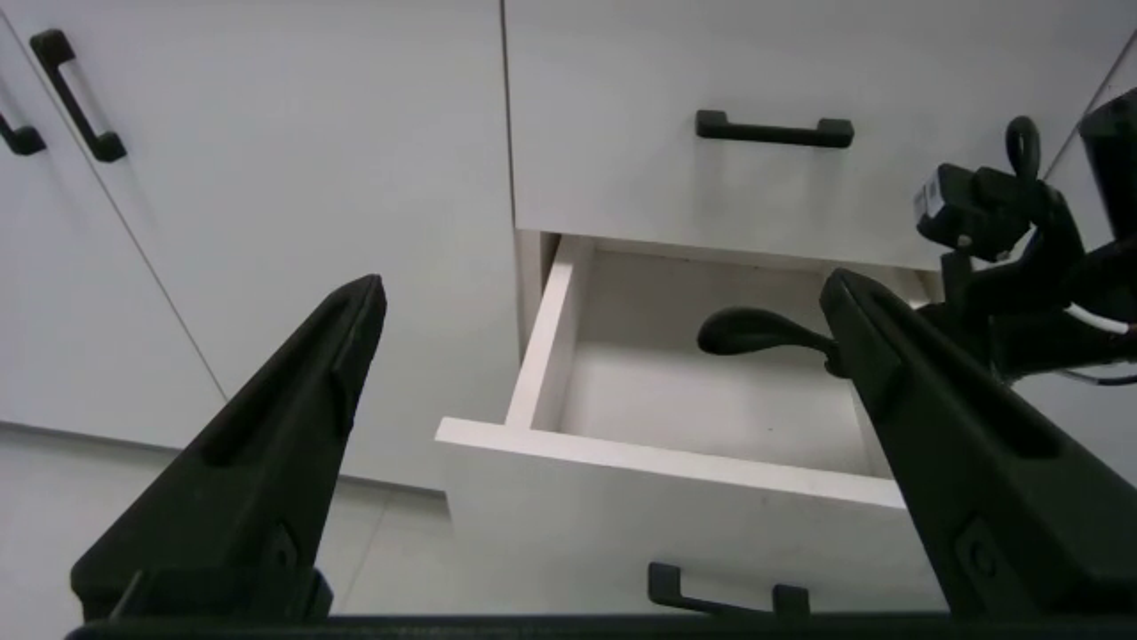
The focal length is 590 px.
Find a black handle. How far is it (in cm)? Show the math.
Position in the image: (830, 136)
Opposite edges: (696, 123), (854, 135)
Size in the image = sqrt((854 - 696)**2 + (135 - 123)**2) = 158 px
Actual size ~ 10.1 cm
Distance = focal length * actual size / size in the image = 590 * 10.1 / 158 = 37.7 cm
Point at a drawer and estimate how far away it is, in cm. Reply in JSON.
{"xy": [688, 459], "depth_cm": 32.3}
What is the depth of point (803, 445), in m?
0.54
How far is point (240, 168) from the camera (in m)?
0.48
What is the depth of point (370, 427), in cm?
68.9
